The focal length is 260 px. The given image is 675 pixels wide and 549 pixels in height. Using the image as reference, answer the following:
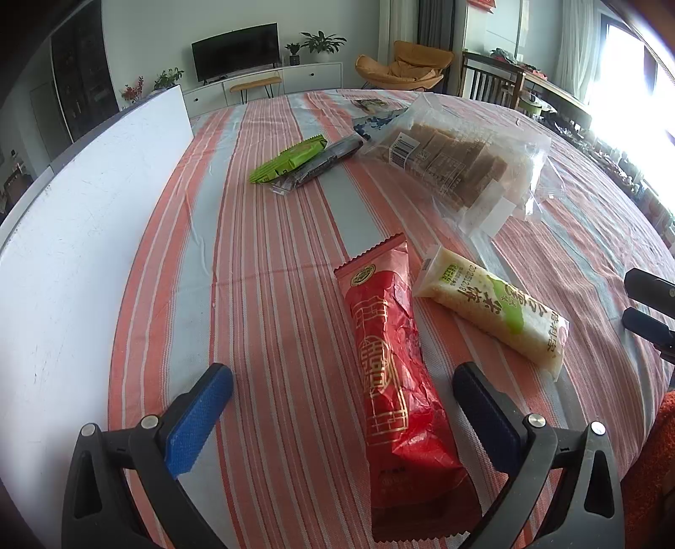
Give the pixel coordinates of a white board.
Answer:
(76, 262)

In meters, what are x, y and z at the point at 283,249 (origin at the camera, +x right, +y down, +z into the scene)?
(-0.035, -0.026, 0.155)

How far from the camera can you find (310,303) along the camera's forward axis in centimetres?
13.2

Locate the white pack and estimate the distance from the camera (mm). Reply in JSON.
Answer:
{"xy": [493, 305], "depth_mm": 111}

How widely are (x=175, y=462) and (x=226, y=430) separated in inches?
1.68

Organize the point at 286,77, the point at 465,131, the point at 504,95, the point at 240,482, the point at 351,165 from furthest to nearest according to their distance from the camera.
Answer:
the point at 286,77 > the point at 504,95 > the point at 351,165 > the point at 465,131 > the point at 240,482

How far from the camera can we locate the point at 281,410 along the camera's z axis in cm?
10.1

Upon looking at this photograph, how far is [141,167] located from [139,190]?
2.5cm

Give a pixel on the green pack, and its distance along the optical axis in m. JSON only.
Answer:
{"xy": [291, 162], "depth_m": 0.178}

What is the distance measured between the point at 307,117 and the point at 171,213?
0.243m

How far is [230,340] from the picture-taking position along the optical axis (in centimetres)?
12.0

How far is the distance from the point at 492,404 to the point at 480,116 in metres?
0.536

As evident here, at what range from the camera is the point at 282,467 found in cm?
8.6

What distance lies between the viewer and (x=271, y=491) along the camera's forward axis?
8.0cm

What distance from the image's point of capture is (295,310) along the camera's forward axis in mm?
130

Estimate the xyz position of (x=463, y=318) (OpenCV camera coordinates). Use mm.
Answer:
(64, 14, 125)

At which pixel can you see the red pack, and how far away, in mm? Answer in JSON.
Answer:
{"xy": [390, 359], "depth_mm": 83}

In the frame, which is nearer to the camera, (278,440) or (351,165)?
(278,440)

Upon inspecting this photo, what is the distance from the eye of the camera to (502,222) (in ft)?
0.446

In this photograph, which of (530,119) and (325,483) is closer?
(325,483)

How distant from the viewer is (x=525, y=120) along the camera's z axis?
0.440m
